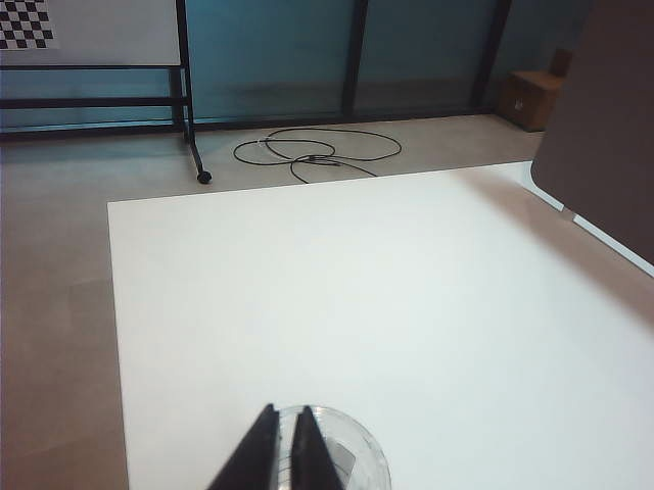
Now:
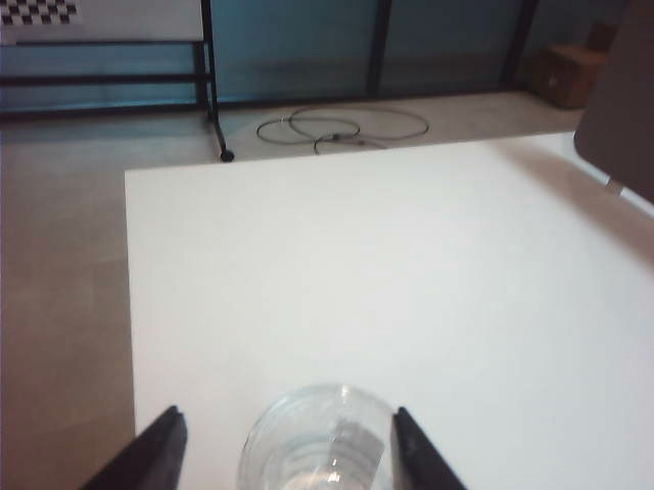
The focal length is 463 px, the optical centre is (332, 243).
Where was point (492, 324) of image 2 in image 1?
[455, 344]
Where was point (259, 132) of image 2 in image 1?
[235, 153]
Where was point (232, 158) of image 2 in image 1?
[209, 180]
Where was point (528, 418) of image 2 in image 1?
[487, 430]
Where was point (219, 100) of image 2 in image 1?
[195, 122]
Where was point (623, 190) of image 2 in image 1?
[576, 217]
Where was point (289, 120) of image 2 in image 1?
[265, 142]
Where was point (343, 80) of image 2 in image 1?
[318, 102]
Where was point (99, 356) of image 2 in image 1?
[75, 381]
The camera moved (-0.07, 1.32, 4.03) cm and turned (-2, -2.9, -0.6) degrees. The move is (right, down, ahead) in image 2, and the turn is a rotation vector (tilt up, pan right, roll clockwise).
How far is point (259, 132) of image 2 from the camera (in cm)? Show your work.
In image 1: (235, 153)
Lens distortion: small
Corrected for the turn = (235, 153) rotated by (2, 2.9, 0.6) degrees = (260, 136)
Shift in y = 136 − 132 = 4 px, too small to triangulate
Depth ≈ 262.6 cm
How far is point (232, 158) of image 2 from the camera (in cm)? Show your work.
In image 1: (209, 180)
Lens distortion: small
Corrected for the turn = (209, 180) rotated by (2, 2.9, 0.6) degrees = (234, 163)
Shift in y = 163 − 158 = 5 px, too small to triangulate
Depth ≈ 235.1 cm
